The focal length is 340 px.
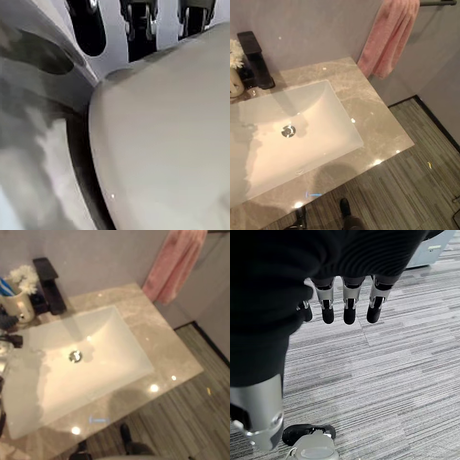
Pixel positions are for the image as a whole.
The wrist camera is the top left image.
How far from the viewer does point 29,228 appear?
2.74 inches

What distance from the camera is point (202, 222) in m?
0.09

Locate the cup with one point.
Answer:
[189, 153]

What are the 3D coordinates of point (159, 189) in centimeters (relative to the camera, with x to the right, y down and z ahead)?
(1.2, 2.0, 9.0)

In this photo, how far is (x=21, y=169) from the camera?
0.252 ft

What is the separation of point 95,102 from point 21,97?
0.03m

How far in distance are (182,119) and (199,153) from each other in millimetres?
10

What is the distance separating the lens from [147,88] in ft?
0.33

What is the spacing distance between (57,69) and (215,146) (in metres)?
0.06

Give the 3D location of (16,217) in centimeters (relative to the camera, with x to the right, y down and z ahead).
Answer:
(-1.7, 1.9, 6.8)

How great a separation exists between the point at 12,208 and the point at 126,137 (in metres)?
0.04

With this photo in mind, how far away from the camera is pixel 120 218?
0.09 metres

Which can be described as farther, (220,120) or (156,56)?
(156,56)

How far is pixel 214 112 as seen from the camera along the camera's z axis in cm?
8.9

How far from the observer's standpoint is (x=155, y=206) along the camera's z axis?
0.09 meters

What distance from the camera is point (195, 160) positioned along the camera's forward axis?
8.8 cm

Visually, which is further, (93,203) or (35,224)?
(93,203)
